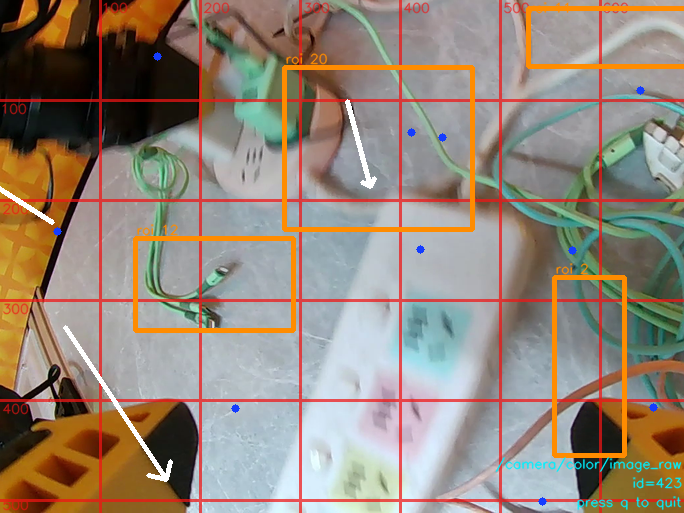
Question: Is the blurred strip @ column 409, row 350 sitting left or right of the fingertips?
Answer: Right

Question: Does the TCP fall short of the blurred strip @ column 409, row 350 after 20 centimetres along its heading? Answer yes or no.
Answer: No

